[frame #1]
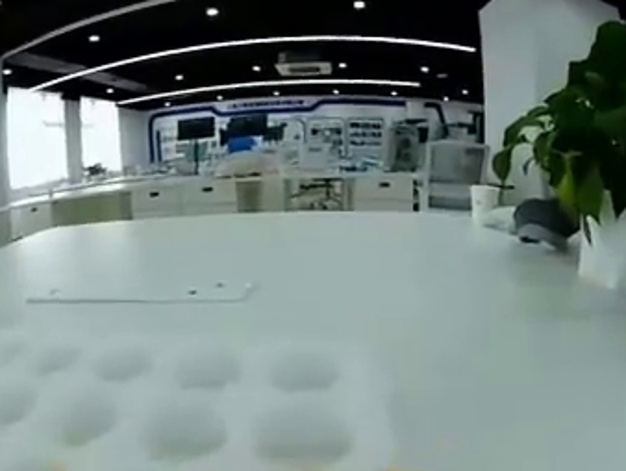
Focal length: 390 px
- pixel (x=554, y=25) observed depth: 251 cm
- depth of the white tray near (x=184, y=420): 16 cm
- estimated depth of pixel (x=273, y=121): 590 cm
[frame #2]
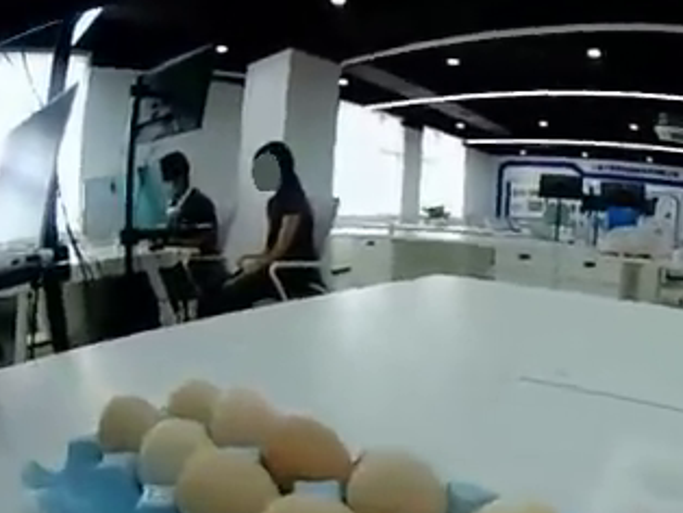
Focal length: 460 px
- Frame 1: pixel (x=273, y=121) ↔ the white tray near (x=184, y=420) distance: 606 cm
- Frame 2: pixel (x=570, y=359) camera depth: 46 cm
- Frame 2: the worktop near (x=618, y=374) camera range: 40 cm
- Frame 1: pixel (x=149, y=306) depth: 38 cm
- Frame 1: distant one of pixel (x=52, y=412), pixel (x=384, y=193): pixel (x=384, y=193)
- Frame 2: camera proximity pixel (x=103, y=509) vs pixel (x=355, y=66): pixel (x=103, y=509)
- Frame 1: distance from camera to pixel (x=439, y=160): 280 cm
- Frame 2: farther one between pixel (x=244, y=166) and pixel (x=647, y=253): pixel (x=244, y=166)
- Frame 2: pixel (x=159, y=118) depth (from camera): 176 cm
